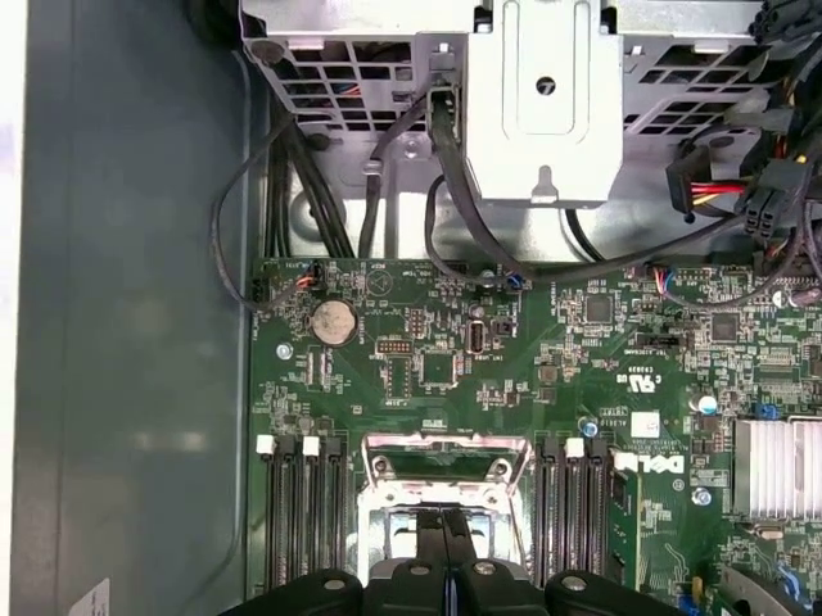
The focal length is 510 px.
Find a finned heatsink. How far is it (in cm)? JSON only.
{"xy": [777, 461], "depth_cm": 22.0}
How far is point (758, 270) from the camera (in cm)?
23.1
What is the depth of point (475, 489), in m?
0.23
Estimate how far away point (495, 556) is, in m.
0.23
